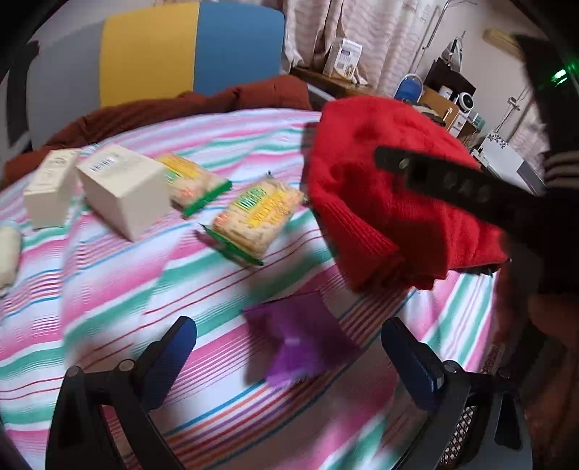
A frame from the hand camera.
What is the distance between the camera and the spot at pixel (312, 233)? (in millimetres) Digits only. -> 206
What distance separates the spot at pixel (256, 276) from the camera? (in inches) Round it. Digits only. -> 7
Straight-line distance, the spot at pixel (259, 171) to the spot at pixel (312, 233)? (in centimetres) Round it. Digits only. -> 10
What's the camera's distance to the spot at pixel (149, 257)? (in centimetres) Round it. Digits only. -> 15
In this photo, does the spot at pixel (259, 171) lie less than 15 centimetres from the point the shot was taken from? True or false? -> False.
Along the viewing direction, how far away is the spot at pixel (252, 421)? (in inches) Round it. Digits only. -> 4
